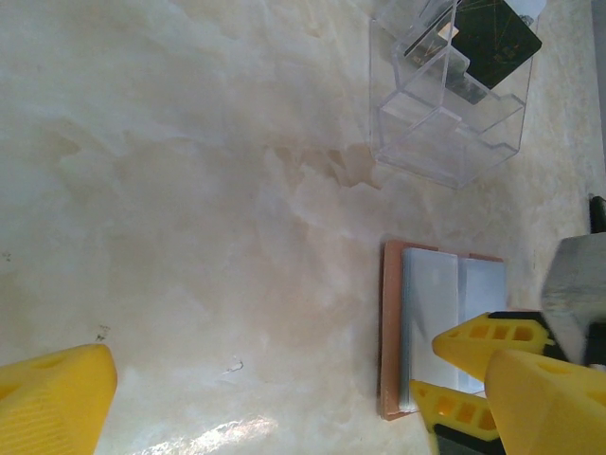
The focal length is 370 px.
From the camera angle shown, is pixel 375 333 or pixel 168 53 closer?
pixel 168 53

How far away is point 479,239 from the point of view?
307 millimetres

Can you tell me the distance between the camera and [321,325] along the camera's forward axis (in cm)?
19.3

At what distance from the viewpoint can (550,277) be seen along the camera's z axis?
0.436 ft

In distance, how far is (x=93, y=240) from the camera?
13.0cm

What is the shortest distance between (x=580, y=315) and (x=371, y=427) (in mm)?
134

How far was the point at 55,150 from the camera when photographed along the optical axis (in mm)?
125

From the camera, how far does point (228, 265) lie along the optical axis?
163mm

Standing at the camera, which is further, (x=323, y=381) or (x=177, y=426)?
(x=323, y=381)

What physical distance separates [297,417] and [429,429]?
63mm

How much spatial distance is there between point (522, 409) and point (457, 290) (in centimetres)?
18.8

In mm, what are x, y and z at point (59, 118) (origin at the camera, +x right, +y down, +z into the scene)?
(-82, -38, 127)

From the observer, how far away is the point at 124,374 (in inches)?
5.23

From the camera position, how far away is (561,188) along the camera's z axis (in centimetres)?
44.9

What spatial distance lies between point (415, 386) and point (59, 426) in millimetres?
176

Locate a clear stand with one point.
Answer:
(445, 114)

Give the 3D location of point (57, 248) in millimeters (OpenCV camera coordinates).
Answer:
(-80, 6, 123)
